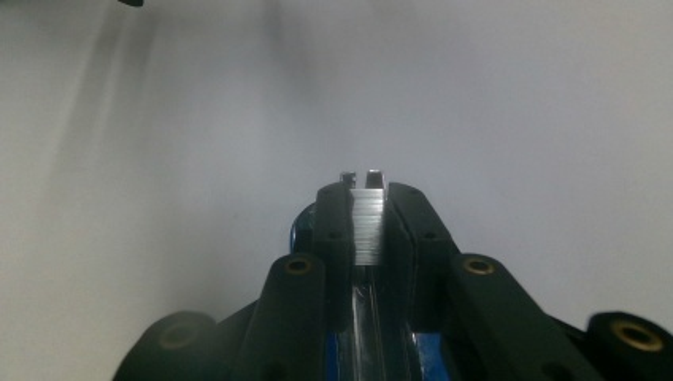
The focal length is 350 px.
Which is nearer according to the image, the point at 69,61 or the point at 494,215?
the point at 494,215

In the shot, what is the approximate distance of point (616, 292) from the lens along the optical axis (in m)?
0.13

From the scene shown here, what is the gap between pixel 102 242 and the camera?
0.15 metres

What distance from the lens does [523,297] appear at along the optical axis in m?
0.06

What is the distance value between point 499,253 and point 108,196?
179 mm

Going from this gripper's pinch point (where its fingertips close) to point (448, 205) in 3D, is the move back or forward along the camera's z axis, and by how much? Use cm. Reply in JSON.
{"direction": "forward", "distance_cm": 4.4}

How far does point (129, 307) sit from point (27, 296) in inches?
1.71

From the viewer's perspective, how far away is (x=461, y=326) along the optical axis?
0.06 metres

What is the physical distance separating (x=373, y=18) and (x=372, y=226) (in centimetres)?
18.3

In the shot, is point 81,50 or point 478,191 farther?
point 81,50

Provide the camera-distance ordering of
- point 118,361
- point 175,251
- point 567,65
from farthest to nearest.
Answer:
point 567,65
point 175,251
point 118,361

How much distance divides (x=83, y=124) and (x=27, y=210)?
5.3 centimetres

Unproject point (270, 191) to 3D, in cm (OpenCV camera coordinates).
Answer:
(-3.1, 0.1, 16.2)

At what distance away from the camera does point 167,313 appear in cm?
13.5

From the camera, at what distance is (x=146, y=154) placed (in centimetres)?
17.5

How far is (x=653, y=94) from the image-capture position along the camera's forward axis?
7.35 inches

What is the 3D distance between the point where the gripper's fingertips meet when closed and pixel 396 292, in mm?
35

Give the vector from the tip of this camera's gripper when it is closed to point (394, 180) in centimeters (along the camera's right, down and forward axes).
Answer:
(1.9, -1.1, 5.1)

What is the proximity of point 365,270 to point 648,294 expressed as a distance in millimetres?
124

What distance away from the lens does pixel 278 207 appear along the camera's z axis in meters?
0.16

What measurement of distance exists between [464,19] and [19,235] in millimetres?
271

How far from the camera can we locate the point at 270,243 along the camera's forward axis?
0.488ft

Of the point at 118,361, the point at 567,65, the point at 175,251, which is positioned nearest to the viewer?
the point at 118,361

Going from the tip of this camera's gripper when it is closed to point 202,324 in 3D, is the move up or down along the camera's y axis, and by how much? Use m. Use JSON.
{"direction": "down", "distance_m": 0.016}

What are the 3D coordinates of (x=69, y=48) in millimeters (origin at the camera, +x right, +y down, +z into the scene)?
(-171, -91, 219)

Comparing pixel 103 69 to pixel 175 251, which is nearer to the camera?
pixel 175 251

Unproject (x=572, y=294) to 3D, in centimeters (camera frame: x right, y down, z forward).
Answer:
(9.3, 4.1, 13.4)
